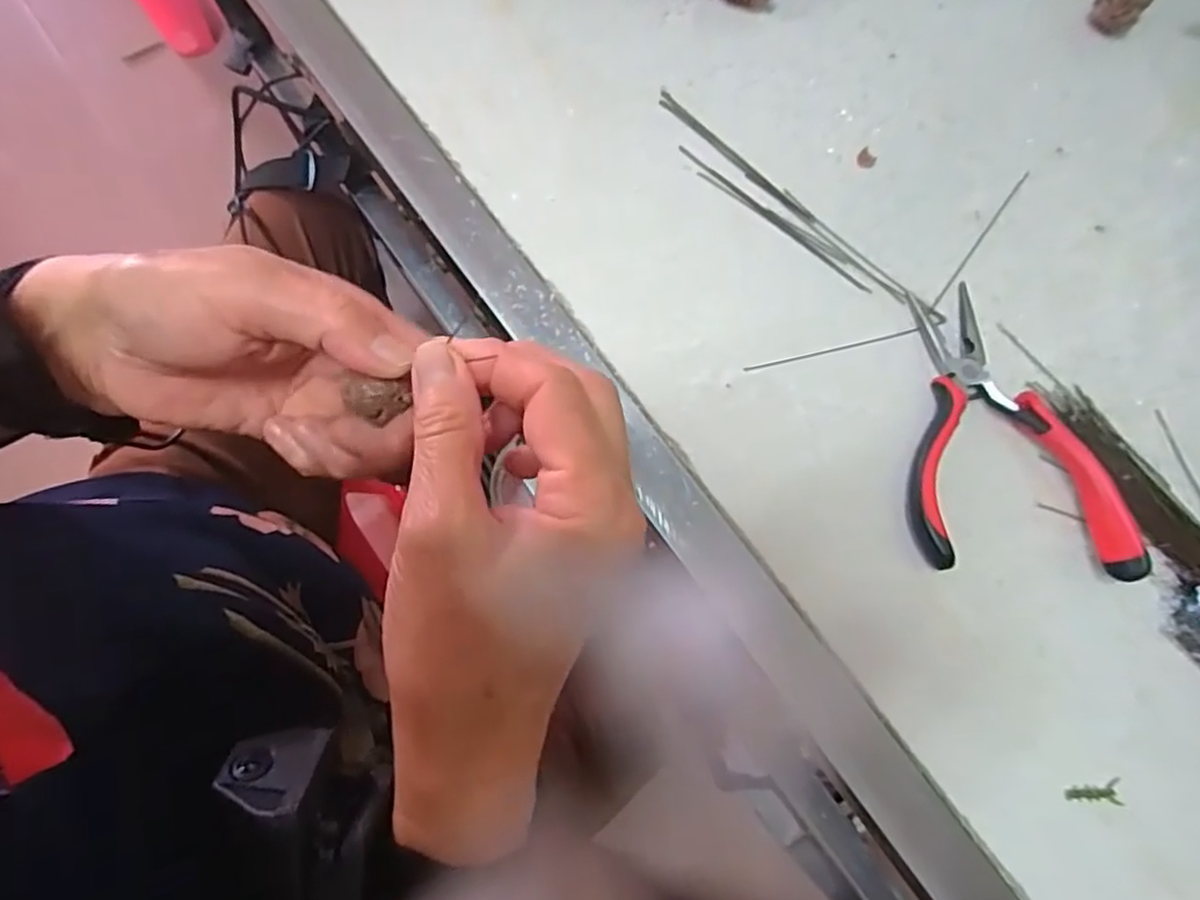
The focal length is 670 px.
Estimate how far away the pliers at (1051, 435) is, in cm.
30.2
